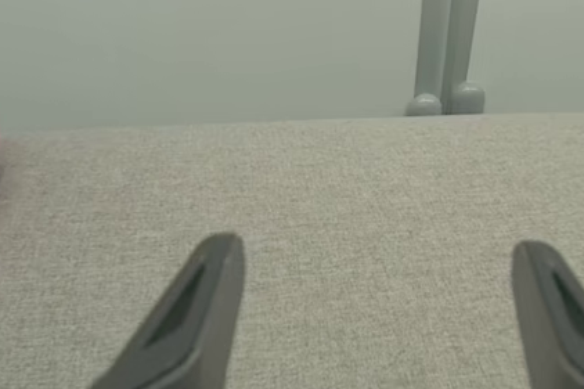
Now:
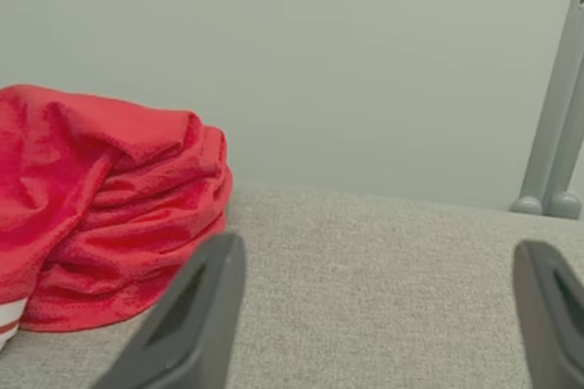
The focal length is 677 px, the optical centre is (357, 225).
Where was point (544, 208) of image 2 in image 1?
[443, 105]
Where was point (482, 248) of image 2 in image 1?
[352, 173]
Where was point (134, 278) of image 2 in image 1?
out of view
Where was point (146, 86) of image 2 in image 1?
out of view
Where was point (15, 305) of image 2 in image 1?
out of view
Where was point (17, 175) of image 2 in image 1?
out of view
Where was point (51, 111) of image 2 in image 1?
out of view
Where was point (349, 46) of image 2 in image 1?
out of view
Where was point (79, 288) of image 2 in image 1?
out of view
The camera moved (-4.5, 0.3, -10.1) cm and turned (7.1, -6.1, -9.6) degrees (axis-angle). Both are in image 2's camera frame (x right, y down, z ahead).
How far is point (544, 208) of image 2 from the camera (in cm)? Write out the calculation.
In image 1: (443, 105)
Lens distortion: small
With the camera's turn undone = (443, 105) rotated by (-7.1, 6.1, 9.6) degrees = (528, 210)
Shift in x = 528 - 544 = -16 px
Pixels from centre = 528 - 357 = 171 px
Depth = (focal length * move right - pixels from centre * move ahead) / shift = (677 * (-4.5) - 171 * (-10.1)) / (-16) = (-3046.5 - (-1727.1)) / (-16) = -1319.4 / (-16) = 82.5 cm
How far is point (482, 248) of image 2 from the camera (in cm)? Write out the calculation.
In image 1: (352, 173)
Lens distortion: small
With the camera's turn undone = (352, 173) rotated by (-7.1, 6.1, 9.6) degrees = (426, 263)
Shift in x = 426 - 482 = -56 px
Pixels from centre = 426 - 357 = 69 px
Depth = (focal length * move right - pixels from centre * move ahead) / shift = (677 * (-4.5) - 69 * (-10.1)) / (-56) = (-3046.5 - (-696.9)) / (-56) = -2349.6 / (-56) = 42.0 cm
